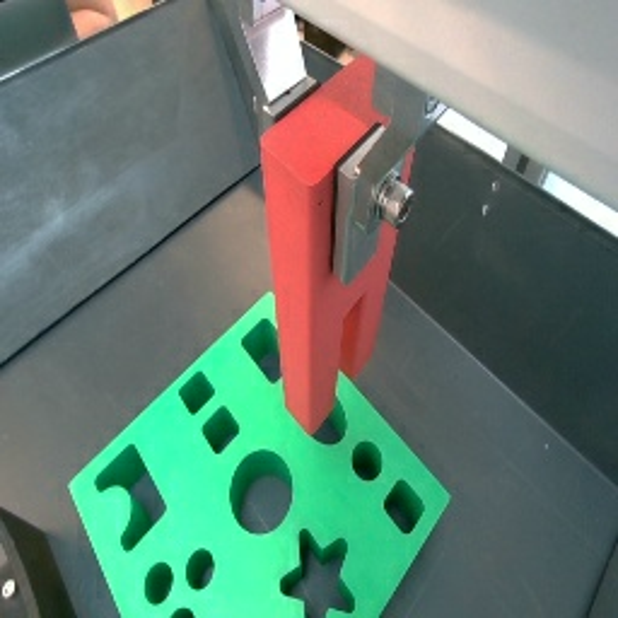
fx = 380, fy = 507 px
Where along the depth axis is the spot at (298, 578), counting from the camera?
about 30.9 centimetres

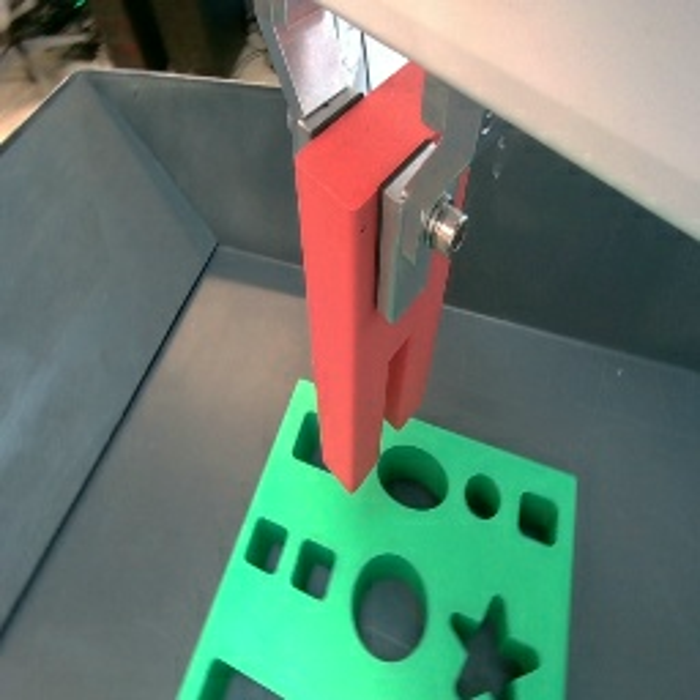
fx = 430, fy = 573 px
Where along the depth axis is the block at (463, 561), counting from the camera?
about 29.9 centimetres

